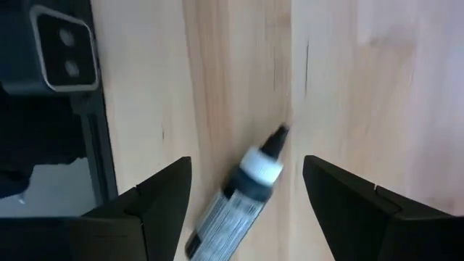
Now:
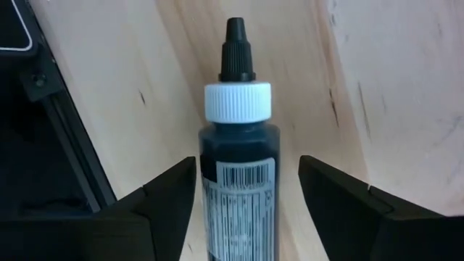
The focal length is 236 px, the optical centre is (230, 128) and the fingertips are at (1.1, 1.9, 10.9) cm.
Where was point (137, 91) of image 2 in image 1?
[163, 131]
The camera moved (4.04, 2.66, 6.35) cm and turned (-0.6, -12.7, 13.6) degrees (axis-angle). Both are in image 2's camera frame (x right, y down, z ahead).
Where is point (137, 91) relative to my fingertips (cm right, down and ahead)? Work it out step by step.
Same point in image 1: (163, 131)
Lens distortion: small
Corrected for the turn = (163, 131) rotated by (0.6, 12.7, -13.6) degrees = (219, 138)
Shift in x = 219 - 137 = 82 px
Pixels from centre = 219 - 230 = -11 px
Depth = (focal length * move right - pixels from centre * move ahead) / shift = (236 * 4.04 - (-11) * 6.35) / 82 = (953.44 - (-69.85)) / 82 = 1023.29 / 82 = 12.5 cm
Right of the camera = (x - centre x) * depth / focal length = (137 - 230) * 12.5 / 236 = -4.9 cm
Down from the camera = (y - centre y) * depth / focal length = (91 - 128) * 12.5 / 236 = -2.0 cm
Offset = (right, down, depth) - fingertips = (-4.9, -2.0, 12.5) - (1.1, 1.9, 10.9) = (-6.0, -3.9, 1.6) cm
Would closing now pinch that exact spot? no
